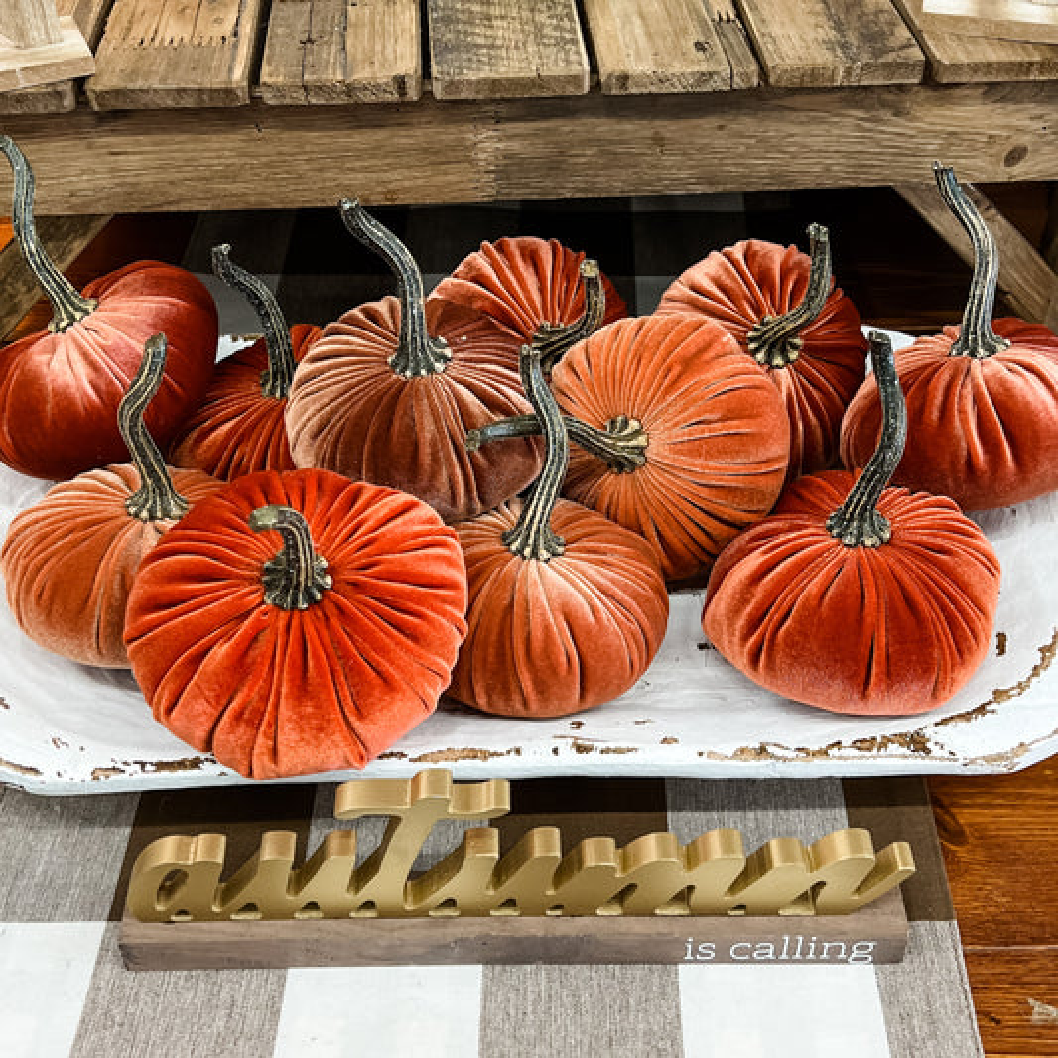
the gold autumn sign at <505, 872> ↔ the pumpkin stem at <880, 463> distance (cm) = 22.0
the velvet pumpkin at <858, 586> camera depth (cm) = 76.5
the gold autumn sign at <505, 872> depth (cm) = 74.0
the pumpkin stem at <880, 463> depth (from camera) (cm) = 75.0
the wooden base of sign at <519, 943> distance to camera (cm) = 75.1
